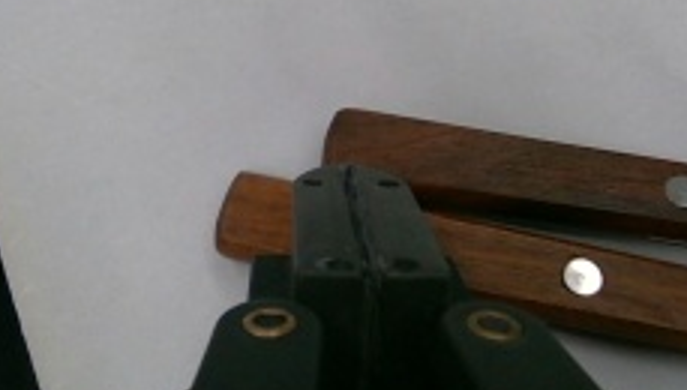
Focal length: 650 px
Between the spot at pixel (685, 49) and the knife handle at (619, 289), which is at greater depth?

spot at pixel (685, 49)

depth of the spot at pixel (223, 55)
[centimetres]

14.0

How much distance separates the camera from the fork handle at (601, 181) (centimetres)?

11.7

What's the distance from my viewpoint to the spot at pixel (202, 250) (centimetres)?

12.3

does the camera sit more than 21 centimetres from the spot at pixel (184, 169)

no

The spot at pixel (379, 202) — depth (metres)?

0.089

